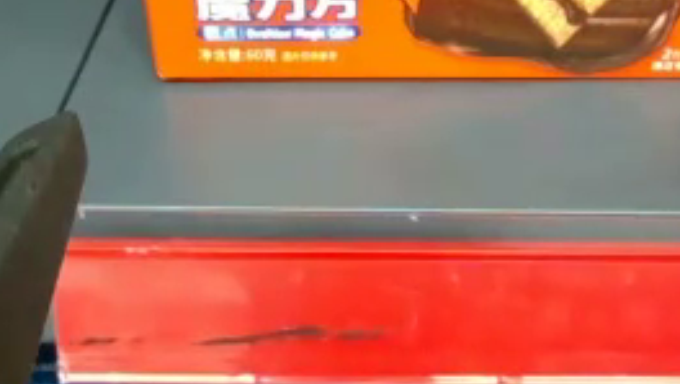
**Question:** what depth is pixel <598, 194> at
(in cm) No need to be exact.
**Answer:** Looks like 23 cm.

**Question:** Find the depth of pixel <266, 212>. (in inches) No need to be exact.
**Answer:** Depth: 9 in.

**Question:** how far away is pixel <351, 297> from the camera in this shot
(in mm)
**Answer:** Looks like 230 mm.

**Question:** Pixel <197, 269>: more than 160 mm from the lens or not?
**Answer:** yes

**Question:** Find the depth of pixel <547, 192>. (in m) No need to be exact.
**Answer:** The depth is 0.23 m.

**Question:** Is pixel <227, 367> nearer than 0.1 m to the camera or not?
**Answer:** no

